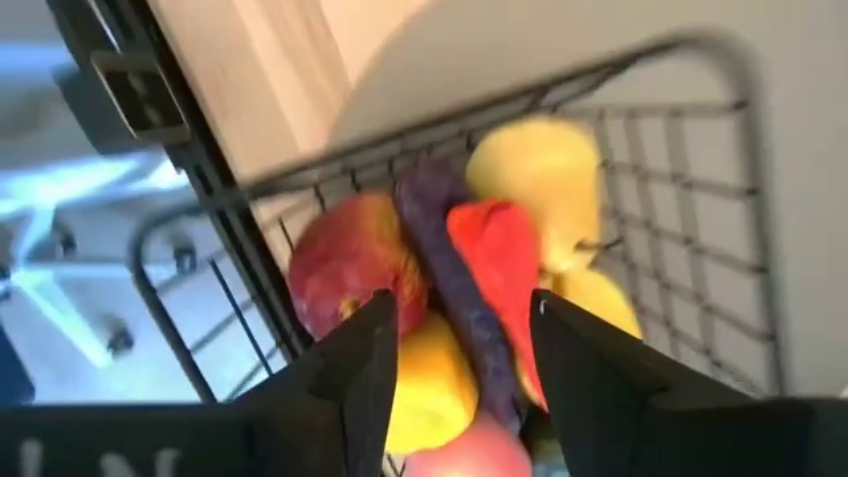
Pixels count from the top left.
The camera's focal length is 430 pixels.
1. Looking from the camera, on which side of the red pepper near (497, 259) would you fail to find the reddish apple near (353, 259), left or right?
Right.
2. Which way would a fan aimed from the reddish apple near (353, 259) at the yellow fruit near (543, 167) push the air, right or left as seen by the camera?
Right.
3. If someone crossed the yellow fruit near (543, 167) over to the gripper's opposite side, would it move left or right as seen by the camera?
Left.
